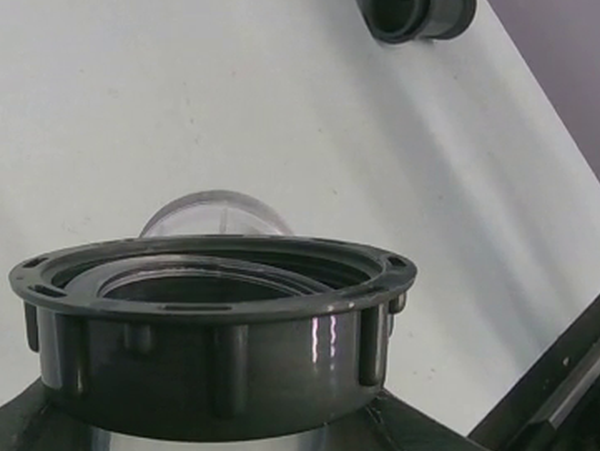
Q1. Work out whether the point at column 288, row 132 or the point at column 321, row 363 is the more distant one.
A1. the point at column 288, row 132

Q2. What's the depth of the point at column 507, row 255 in this frame?
A2. 62.0 centimeters

Q3. What's the z-distance of the point at column 411, row 418 from the camera?
A3. 10.4 centimeters

Q4. Give me the depth of the point at column 434, row 350.
A4. 51.4 centimeters

Q5. Give me the range from the camera to the point at column 230, row 109.
A5. 48.4 centimeters

Q6. If you stretched a string from the point at column 379, row 322 straight to the point at column 230, row 109, how long would it be?
A6. 39.5 centimeters

